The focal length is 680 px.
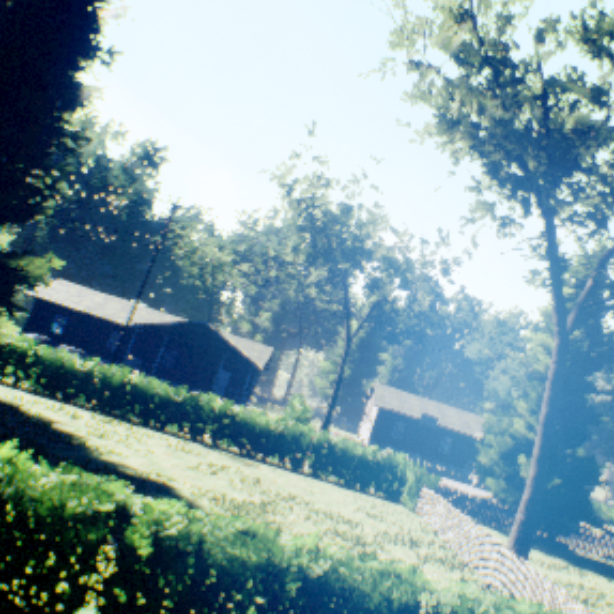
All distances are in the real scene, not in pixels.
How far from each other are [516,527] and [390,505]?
10039mm

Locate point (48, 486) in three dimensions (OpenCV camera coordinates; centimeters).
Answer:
(-336, 240, 1004)

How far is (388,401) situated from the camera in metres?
68.9

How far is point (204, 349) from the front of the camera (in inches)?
2570

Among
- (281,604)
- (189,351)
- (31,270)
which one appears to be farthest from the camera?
(189,351)

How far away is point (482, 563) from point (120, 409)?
20.3 metres

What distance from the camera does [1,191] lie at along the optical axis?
91.9 ft

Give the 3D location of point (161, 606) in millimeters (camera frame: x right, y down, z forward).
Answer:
(-1802, 3916, 9638)

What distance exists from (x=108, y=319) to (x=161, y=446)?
121 ft

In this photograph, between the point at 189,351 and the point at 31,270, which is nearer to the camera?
the point at 31,270

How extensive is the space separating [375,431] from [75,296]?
1212 inches

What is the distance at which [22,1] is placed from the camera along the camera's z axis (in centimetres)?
2828

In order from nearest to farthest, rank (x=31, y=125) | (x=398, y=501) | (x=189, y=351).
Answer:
(x=31, y=125) < (x=398, y=501) < (x=189, y=351)

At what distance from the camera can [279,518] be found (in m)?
21.4

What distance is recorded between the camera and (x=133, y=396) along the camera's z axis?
35.0 metres

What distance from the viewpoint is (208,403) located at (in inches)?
1388

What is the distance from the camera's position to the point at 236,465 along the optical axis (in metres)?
30.2

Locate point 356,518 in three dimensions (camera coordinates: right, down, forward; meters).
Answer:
(1.99, 7.73, 25.48)

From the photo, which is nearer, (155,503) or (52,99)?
(155,503)

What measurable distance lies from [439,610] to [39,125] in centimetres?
2483

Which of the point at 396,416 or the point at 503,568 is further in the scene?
the point at 396,416

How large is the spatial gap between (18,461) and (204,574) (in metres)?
3.11

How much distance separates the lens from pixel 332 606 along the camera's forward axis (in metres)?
9.52
